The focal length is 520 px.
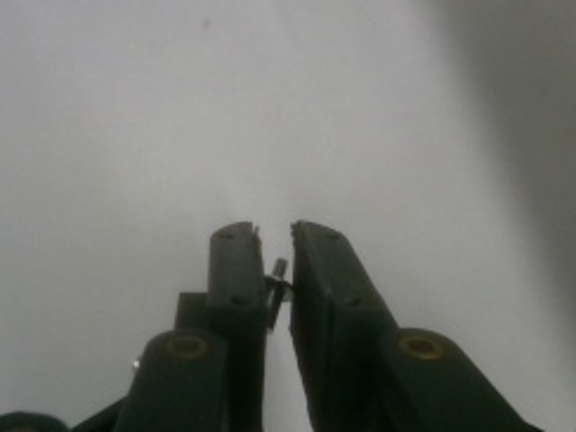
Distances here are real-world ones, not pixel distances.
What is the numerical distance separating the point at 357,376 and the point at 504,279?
8.3 cm

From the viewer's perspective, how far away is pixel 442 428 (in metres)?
0.06

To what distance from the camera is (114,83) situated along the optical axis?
0.461 feet

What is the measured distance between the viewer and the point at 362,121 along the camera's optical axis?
146 mm

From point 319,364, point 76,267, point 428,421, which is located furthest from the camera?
point 76,267

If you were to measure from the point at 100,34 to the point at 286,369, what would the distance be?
0.10 meters

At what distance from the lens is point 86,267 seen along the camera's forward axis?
13.3 centimetres

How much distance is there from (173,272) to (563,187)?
0.357ft

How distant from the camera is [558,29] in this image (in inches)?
6.13

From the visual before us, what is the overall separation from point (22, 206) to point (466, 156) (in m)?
0.12

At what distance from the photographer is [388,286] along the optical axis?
141 mm

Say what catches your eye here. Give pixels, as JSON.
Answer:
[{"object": "small metal screw", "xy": [277, 277]}]

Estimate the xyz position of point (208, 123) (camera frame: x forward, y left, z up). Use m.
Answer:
(0.142, 0.022, 0.026)

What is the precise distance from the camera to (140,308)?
133 millimetres

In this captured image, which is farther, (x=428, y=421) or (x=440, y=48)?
(x=440, y=48)

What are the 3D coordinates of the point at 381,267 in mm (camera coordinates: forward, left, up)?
(142, -24, -14)

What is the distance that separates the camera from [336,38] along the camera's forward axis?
0.15 meters

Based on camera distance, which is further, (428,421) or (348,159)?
(348,159)
